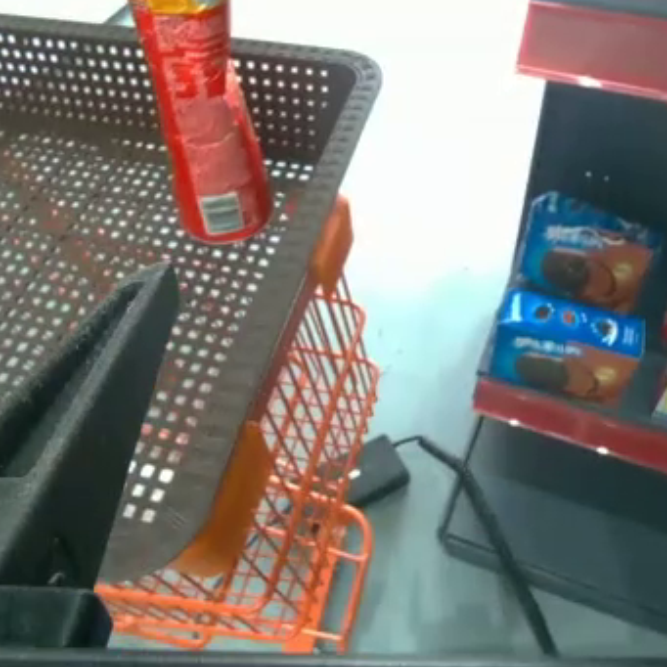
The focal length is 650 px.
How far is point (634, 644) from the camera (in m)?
1.012
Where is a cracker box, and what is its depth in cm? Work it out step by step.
Position in the image: (568, 347)
Edges: (497, 331), (635, 366)
Size in pixels = sqrt((635 - 497)**2 + (366 - 331)**2) = 142 px
Physical size ~ 14.1 cm
Distance = focal length * physical size / size in pixels = 650 * 14.1 / 142 = 64.5 cm
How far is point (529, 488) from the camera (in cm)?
112.4
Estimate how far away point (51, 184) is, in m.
0.479
